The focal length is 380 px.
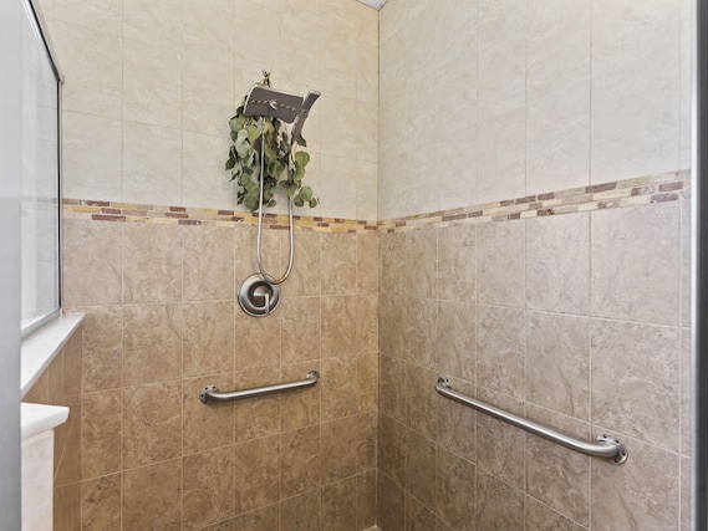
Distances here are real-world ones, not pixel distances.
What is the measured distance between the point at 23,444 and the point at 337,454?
1.43 metres

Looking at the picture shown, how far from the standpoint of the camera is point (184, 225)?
1.36 metres

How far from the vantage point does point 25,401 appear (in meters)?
0.57

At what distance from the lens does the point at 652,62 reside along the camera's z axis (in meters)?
0.87

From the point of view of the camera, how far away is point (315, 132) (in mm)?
1616

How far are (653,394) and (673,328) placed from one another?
155 mm

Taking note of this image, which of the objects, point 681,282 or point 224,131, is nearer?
point 681,282

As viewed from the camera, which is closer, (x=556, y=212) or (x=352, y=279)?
(x=556, y=212)

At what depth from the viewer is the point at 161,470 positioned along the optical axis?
1322 millimetres

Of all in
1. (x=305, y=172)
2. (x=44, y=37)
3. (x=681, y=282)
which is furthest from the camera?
(x=305, y=172)

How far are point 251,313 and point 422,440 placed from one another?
2.72 ft

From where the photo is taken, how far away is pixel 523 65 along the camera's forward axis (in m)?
1.14

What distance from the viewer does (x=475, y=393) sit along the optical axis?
1280mm

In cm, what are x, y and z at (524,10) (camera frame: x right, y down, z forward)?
(50, -74, 113)

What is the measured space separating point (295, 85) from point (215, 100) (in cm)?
34

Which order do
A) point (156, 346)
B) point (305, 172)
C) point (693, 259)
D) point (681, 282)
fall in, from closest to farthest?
point (693, 259), point (681, 282), point (156, 346), point (305, 172)

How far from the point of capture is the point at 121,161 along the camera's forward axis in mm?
1261

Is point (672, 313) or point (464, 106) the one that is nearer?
point (672, 313)

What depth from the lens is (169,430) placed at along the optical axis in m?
1.34

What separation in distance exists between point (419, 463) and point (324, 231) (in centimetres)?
101

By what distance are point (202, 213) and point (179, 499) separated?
102 cm

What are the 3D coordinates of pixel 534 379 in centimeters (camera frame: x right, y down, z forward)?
(51, 32, 110)

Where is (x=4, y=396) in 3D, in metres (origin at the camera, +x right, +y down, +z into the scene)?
(-0.34, 0.13, 0.36)
